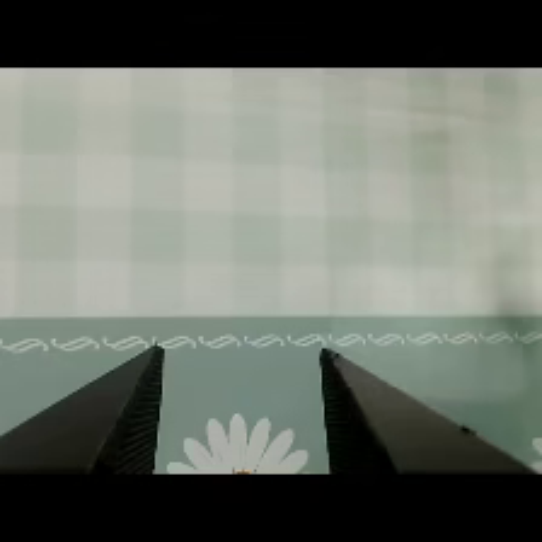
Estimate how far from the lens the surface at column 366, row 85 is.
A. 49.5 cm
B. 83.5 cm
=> A
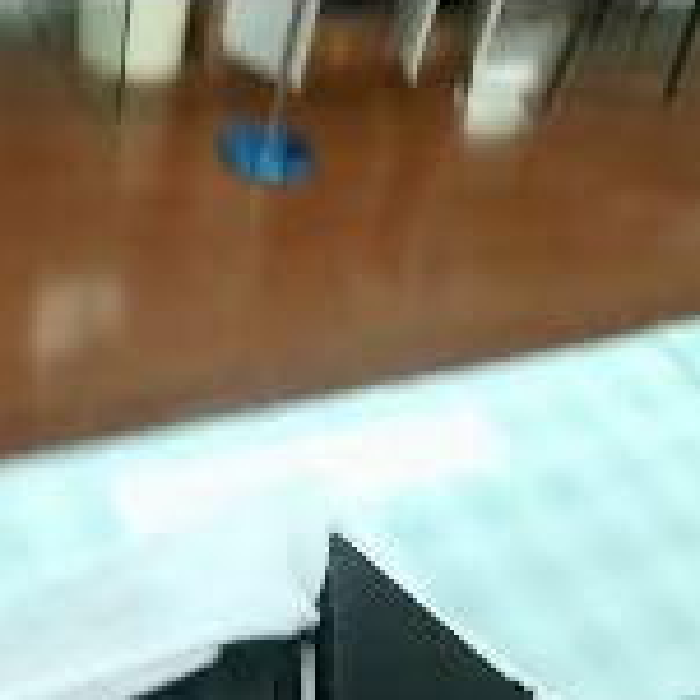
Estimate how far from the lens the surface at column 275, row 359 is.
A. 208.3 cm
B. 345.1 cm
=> A
